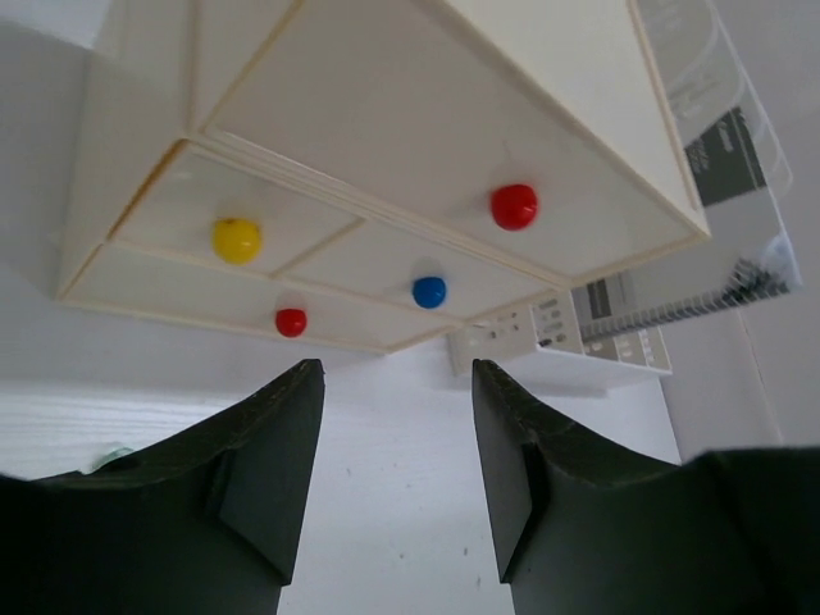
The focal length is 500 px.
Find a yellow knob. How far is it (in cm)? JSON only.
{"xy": [237, 237], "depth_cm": 19.1}
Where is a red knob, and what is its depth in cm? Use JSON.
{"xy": [514, 204], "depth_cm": 19.1}
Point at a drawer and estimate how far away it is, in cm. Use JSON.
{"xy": [126, 281], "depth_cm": 23.3}
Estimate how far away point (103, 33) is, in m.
0.279
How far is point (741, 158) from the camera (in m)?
0.446
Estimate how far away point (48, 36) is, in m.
0.287
